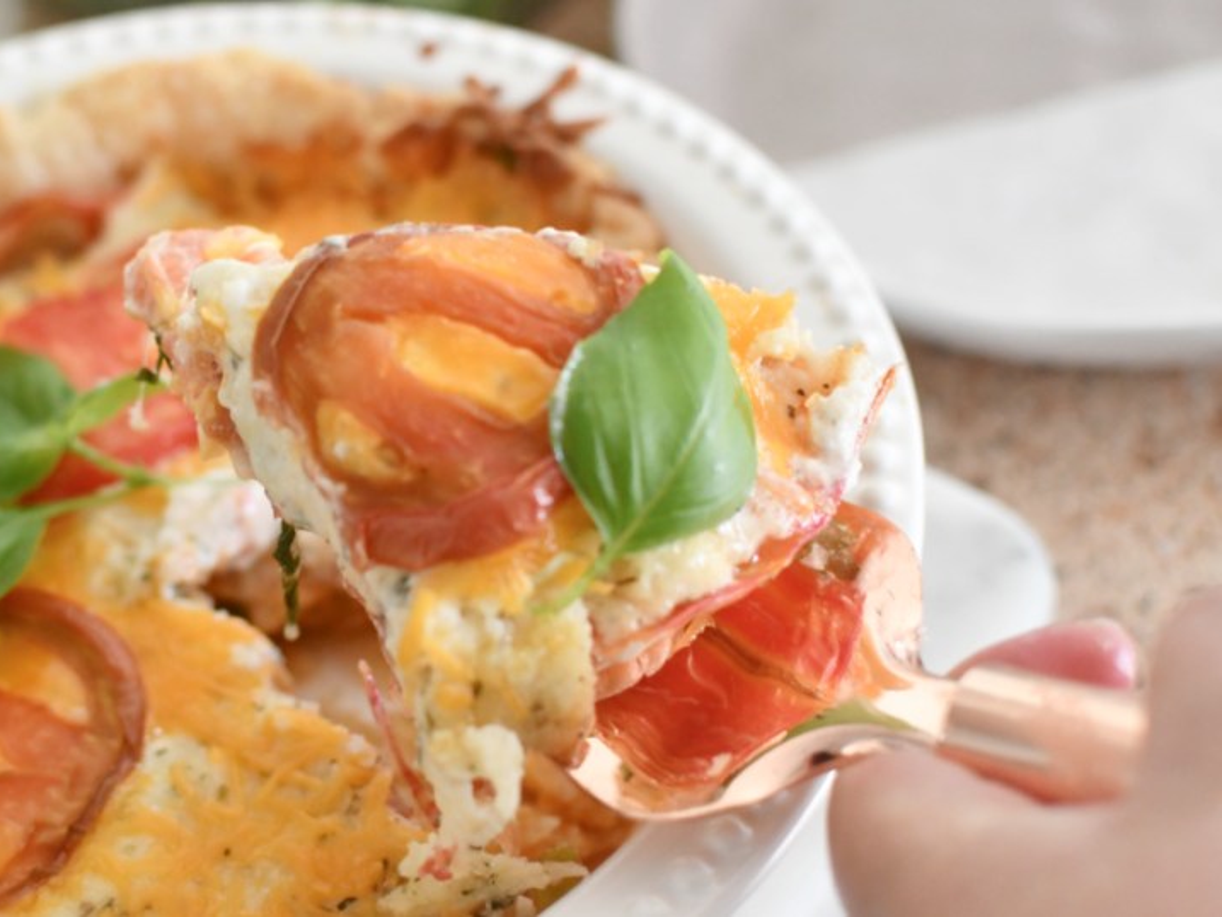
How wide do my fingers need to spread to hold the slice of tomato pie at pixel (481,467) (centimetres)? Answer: 8.7 centimetres or so.
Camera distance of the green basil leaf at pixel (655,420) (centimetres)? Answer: I'd say 37.6 centimetres.
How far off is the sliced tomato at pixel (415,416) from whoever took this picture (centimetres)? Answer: 39.0 centimetres, roughly.
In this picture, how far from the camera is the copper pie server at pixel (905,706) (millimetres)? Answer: Roughly 400 millimetres.
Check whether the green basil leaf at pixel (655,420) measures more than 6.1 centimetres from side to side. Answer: No.
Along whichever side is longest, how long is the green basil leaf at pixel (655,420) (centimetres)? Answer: It measures roughly 4.6 centimetres.
